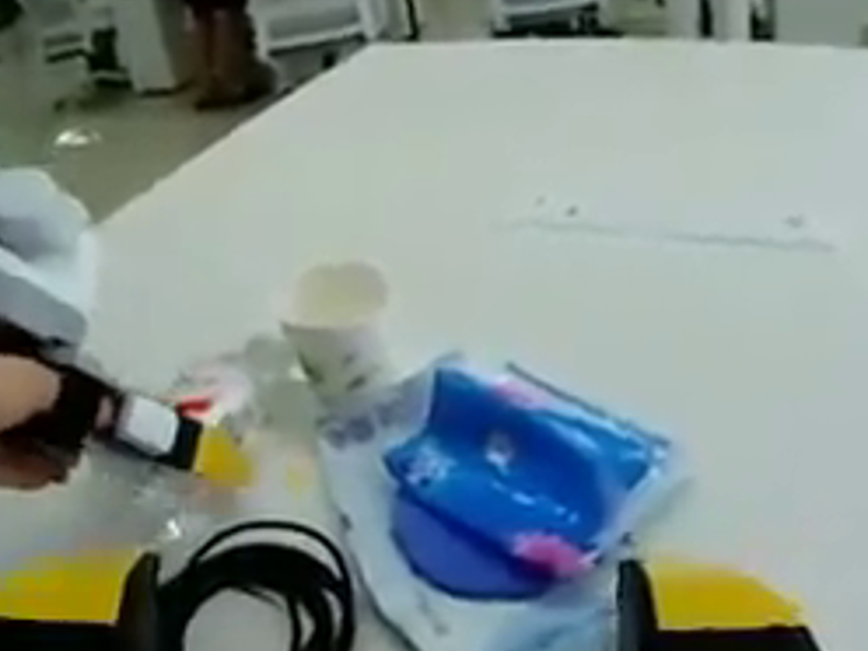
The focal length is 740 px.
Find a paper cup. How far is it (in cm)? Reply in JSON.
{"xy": [330, 316], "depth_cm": 45.1}
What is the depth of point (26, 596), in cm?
8.7
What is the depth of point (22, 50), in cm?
500.9
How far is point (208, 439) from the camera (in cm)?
36.1
